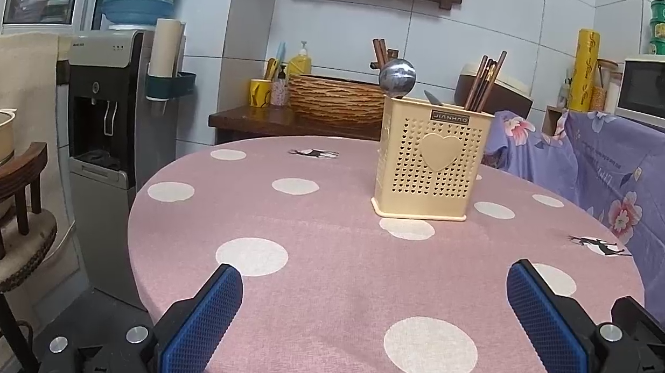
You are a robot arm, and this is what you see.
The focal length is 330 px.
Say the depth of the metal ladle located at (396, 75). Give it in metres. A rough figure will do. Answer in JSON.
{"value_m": 0.40}
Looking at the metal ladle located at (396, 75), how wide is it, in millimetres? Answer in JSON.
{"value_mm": 47}
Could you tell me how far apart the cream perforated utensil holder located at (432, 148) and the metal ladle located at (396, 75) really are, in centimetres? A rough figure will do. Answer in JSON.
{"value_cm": 10}
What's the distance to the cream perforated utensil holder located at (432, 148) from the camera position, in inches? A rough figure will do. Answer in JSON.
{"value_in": 16}
